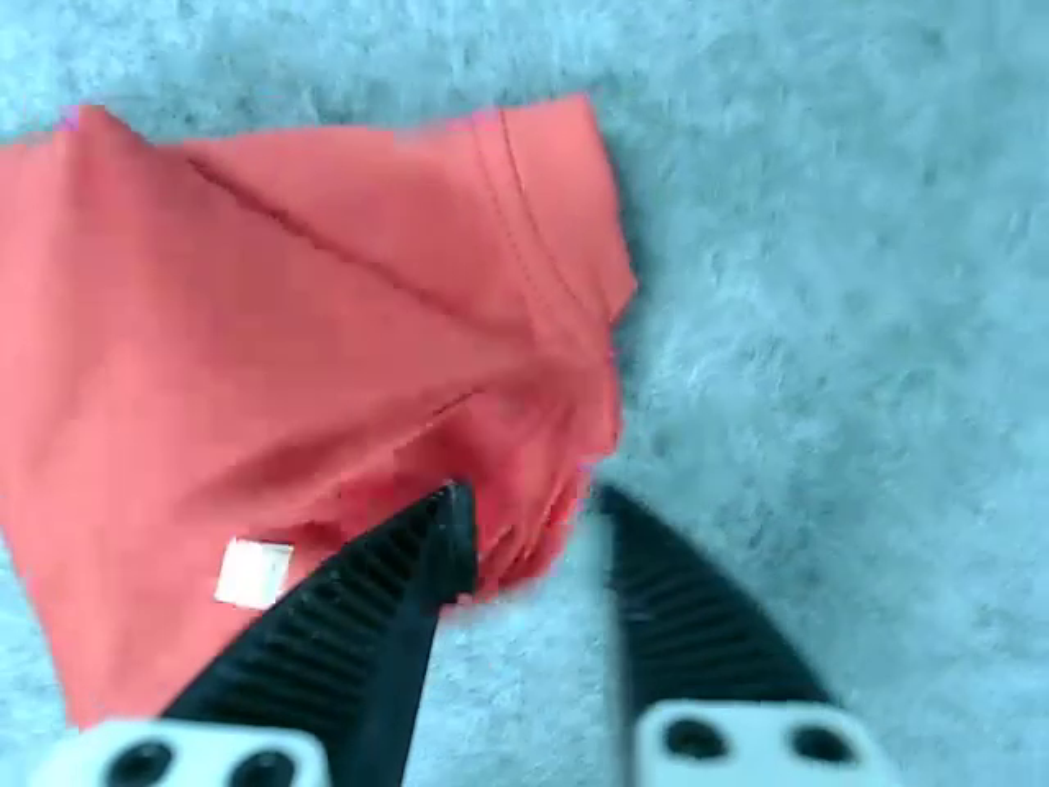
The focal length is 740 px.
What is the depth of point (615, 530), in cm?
11.5
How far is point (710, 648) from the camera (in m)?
0.09
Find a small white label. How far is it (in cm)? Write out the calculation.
Position in the image: (249, 573)
Endpoints: (220, 567), (288, 580)
Span in pixels = √((288 - 220)² + (580 - 567)²) = 69 px
Real span ≈ 1.6 cm
Depth = focal length × real span / span in pixels = 740 × 1.6 / 69 = 17.2 cm
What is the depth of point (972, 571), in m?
0.23
